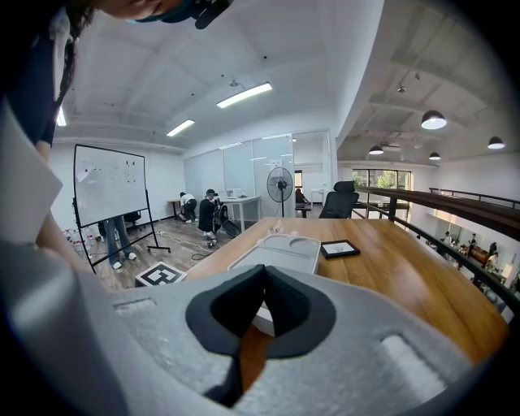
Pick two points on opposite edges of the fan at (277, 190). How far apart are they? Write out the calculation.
True span ≈ 57.9 cm
Edge pixels: (267, 187), (290, 194)
Span in the image = √((290 − 267)² + (194 − 187)²) = 24 px
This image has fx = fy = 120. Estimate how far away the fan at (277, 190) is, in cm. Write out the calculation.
Depth = focal length × true span ÷ span in the image = 120 × 57.9 ÷ 24 = 289.5 cm
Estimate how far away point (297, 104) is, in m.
2.424
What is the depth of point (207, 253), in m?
1.910
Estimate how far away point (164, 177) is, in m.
3.917
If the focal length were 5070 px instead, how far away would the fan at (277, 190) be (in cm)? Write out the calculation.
Depth = focal length × true span ÷ span in the image = 5070 × 57.9 ÷ 24 = 12231.4 cm
